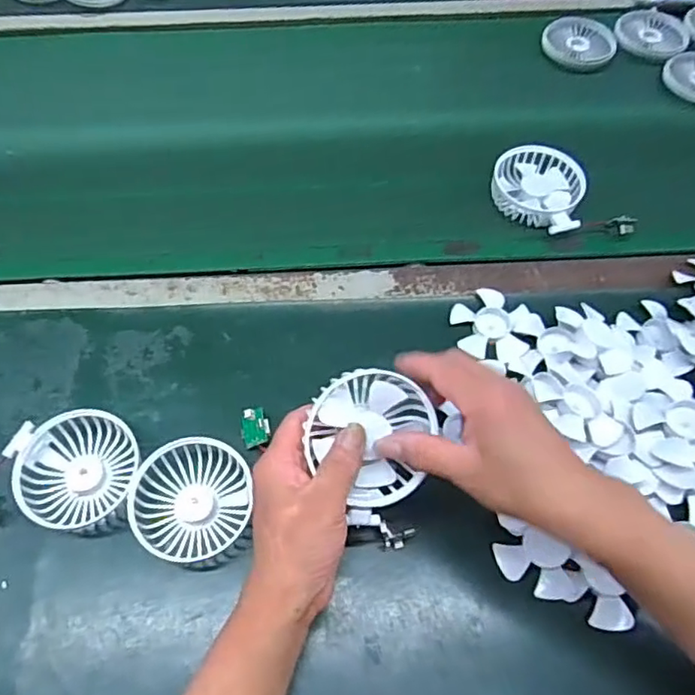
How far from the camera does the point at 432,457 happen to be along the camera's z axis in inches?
14.45

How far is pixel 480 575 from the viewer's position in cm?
45.0

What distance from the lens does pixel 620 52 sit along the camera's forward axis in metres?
0.744

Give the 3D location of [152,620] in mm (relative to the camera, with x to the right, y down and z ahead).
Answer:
(-139, 194, 419)

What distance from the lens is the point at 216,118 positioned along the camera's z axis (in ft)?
2.146

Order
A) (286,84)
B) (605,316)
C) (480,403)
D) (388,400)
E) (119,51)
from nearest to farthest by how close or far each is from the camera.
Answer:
(480,403) → (388,400) → (605,316) → (119,51) → (286,84)

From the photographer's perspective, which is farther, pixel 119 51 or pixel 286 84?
pixel 286 84

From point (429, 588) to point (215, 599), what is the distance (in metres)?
0.156

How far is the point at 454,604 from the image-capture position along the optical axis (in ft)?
1.436

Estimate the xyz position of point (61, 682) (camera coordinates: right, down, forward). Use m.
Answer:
(-0.195, 0.227, 0.399)

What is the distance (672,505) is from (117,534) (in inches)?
16.50

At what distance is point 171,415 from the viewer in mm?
491

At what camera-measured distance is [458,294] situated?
0.563m

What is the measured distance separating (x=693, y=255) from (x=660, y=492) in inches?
10.28

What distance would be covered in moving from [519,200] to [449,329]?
16.7 centimetres

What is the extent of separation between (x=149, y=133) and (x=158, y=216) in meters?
0.090

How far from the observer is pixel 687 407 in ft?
1.539

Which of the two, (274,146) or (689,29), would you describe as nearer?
(274,146)

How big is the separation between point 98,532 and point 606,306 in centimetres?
47.1

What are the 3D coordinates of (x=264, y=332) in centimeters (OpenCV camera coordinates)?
(-7.6, -1.4, 53.3)

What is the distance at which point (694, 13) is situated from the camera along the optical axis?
0.771m

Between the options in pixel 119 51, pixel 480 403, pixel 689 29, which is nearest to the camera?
pixel 480 403
